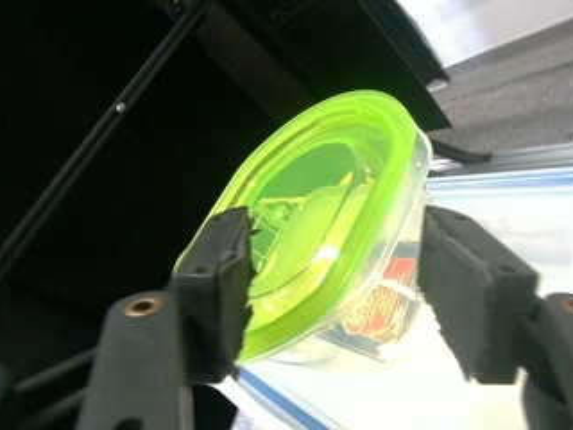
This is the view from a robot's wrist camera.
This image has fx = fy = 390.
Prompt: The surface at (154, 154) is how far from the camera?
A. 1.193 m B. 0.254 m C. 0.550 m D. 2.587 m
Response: A.

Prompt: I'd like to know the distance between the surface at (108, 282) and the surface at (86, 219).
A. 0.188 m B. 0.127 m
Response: A.

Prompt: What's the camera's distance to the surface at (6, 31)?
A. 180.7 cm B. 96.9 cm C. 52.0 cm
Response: B.

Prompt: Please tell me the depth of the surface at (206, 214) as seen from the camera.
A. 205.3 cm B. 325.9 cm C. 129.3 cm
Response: C.

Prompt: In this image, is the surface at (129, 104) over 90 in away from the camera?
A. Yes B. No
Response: B.

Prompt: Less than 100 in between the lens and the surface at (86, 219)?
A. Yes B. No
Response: A.

